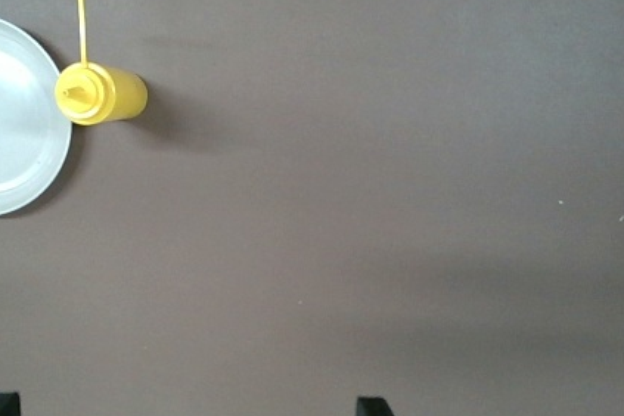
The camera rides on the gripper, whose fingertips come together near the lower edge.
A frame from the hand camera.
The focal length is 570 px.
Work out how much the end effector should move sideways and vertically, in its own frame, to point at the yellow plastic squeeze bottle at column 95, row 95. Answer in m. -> Left: 0.087 m, then up: 0.108 m
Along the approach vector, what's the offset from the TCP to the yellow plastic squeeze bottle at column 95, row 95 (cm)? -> 27.6 cm
